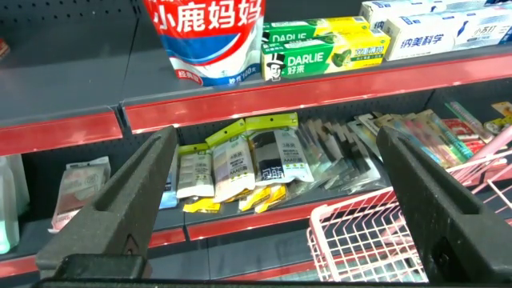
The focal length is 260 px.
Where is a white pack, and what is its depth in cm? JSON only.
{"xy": [194, 179], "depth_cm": 67.7}
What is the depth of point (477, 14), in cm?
38.4
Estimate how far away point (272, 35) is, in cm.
37.7
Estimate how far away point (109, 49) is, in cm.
45.1
